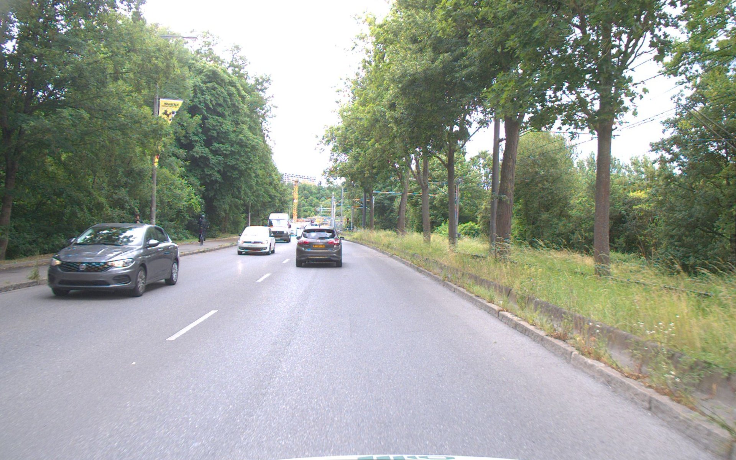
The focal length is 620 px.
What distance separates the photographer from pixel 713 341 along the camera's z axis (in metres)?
5.88

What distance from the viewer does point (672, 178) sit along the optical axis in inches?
1311

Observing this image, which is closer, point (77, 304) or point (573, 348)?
point (573, 348)

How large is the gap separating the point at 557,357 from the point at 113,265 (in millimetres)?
9642

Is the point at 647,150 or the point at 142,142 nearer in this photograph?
the point at 142,142

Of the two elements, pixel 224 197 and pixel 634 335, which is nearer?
pixel 634 335

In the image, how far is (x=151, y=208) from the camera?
33.7 meters

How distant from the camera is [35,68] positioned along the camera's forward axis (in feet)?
70.3

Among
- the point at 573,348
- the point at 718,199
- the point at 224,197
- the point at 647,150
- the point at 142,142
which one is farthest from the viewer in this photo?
the point at 224,197

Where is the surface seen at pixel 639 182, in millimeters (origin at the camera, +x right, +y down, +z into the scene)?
(18339, -2902, 42796)

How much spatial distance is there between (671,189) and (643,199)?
1.76 metres

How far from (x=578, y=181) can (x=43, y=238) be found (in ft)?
128

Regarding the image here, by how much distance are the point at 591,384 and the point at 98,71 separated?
18.3 meters

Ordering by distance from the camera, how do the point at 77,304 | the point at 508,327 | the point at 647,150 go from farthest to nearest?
the point at 647,150 > the point at 77,304 > the point at 508,327

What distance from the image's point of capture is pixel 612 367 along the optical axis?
631 cm

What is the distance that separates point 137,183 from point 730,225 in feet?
95.8

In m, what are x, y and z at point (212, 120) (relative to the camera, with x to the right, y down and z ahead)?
(-12.64, -7.85, 48.47)

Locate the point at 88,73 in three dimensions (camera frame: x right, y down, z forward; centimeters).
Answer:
(-893, -458, 1937)

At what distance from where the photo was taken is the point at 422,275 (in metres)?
19.8

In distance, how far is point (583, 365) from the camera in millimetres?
6966

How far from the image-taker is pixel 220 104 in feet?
164

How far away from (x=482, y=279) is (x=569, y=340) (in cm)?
657

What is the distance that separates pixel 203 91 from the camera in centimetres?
4864
